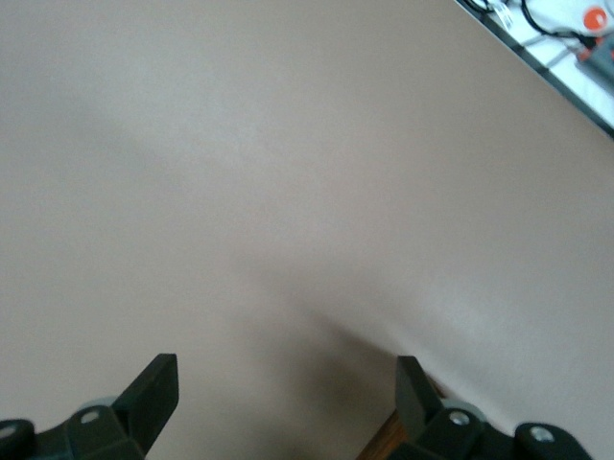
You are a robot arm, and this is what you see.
Input: From this vantage point, how far off is the point at column 246, row 404, in cm?
Output: 42.9
Input: Between the point at column 177, row 444 and the point at column 65, row 222, what's the distance, in cm?
Output: 28.2
Input: What is the Euclidean distance between the point at column 583, row 273 and the point at column 338, row 436, in cm?
Output: 35.4
Input: Does the point at column 338, row 436 fall at a range of less than 80cm from the camera? Reply YES or NO.
Output: YES
Input: How far is the point at column 496, row 347 from where the picture was taken, in cm?
Output: 44.2
Input: What's the camera depth reading for the point at column 312, row 17, in cm?
Output: 41.4
Input: What's the depth to the point at column 65, row 222, in cm?
Output: 40.9
